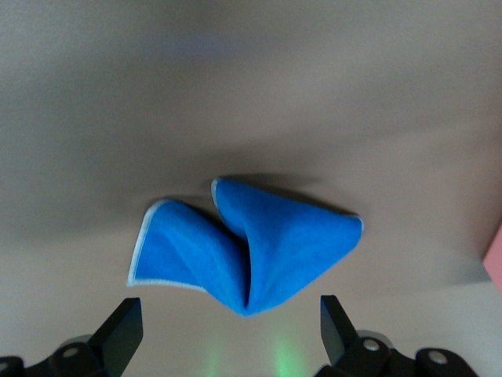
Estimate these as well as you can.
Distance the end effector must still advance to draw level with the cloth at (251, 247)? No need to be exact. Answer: About 5cm.
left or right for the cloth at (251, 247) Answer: Right.
